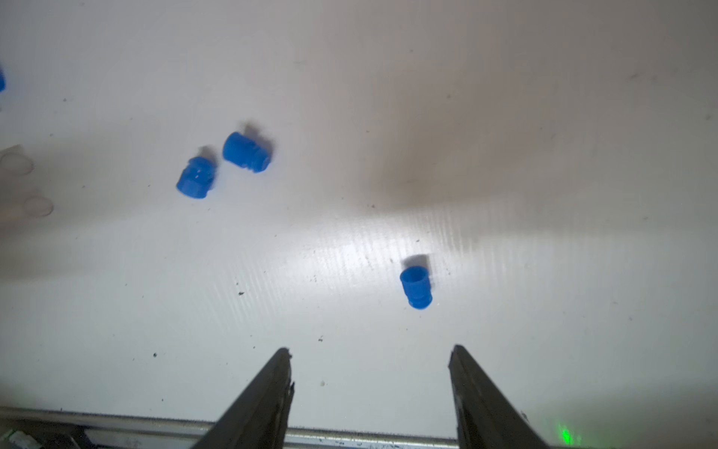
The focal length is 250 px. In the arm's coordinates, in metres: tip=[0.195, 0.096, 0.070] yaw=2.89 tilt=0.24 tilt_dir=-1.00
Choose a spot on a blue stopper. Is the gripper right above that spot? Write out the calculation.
Blue stopper: pixel (415, 276)
Spot straight below the gripper: (385, 274)
Offset right in the image ≈ 0.017 m
Offset up in the image ≈ 0.004 m
Image right, in the arm's axes = (cos(yaw), sin(yaw)) = (cos(2.89), sin(2.89)) = (-0.969, 0.249)
Image up, in the arm's axes = (-sin(yaw), cos(yaw)) = (-0.249, -0.969)
Move = offset right * image right + offset up * image up = 0.017 * (-0.969, 0.249) + 0.004 * (-0.249, -0.969) = (-0.017, 0.000) m
Goal = tip + move = (0.195, 0.096) + (-0.017, 0.000) = (0.178, 0.096) m
Length of the move = sqrt((-0.017)^2 + 0.000^2) = 0.017 m
Lined up (within 0.02 m)? 0.017 < 0.02, so yes
